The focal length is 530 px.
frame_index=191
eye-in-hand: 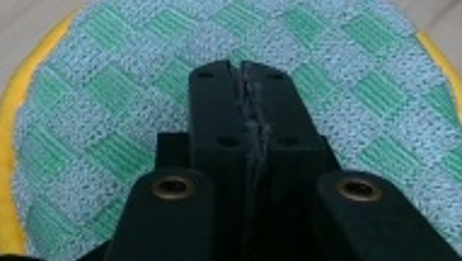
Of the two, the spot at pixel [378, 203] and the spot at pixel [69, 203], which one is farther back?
The spot at pixel [69, 203] is further.
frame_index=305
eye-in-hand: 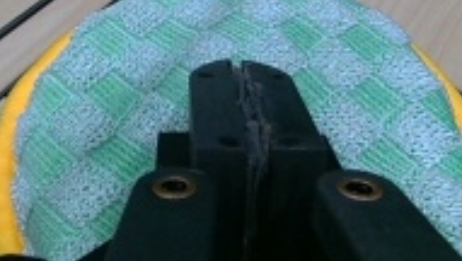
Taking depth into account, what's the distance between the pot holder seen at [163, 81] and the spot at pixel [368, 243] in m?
Estimated: 0.075 metres.
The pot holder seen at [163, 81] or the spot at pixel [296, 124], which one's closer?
The spot at pixel [296, 124] is the nearer one.
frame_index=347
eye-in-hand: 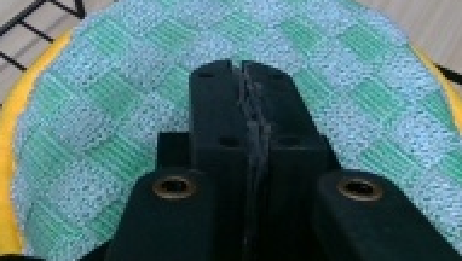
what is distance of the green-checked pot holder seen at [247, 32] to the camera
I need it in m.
Maybe 0.142 metres.
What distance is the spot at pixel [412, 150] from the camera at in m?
0.116 metres, roughly.
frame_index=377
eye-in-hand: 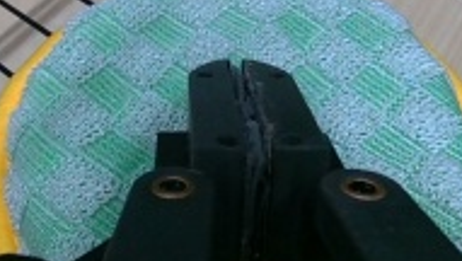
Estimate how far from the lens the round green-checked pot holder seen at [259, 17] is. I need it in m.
About 0.138 metres.
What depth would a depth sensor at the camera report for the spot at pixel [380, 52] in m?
That's 0.130 metres.
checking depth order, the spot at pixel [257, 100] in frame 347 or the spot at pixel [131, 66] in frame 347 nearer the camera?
The spot at pixel [257, 100] in frame 347 is closer to the camera.
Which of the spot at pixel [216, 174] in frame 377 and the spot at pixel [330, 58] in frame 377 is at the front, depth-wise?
The spot at pixel [216, 174] in frame 377, by the look of it.
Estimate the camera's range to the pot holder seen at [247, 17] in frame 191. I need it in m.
Close to 0.141 metres.
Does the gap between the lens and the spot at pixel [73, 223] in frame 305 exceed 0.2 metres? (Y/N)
N
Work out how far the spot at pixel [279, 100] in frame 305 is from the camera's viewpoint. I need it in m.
Estimated at 0.095 metres.
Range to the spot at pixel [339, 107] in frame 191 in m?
Looks like 0.123 metres.
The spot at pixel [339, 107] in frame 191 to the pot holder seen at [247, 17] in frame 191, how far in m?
About 0.037 metres apart.
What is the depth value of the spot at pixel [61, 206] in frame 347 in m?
Close to 0.104 metres.
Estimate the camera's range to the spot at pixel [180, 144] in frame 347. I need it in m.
It's about 0.093 metres away.
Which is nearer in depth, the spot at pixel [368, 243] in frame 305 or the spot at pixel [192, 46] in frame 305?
The spot at pixel [368, 243] in frame 305.
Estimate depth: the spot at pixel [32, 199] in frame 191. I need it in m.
It's roughly 0.107 metres from the lens.
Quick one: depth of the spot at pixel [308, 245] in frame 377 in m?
0.082 metres.
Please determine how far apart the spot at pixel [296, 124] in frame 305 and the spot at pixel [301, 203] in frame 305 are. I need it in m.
Around 0.013 metres, point to point.
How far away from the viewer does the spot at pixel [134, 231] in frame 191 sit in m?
Estimated at 0.064 metres.
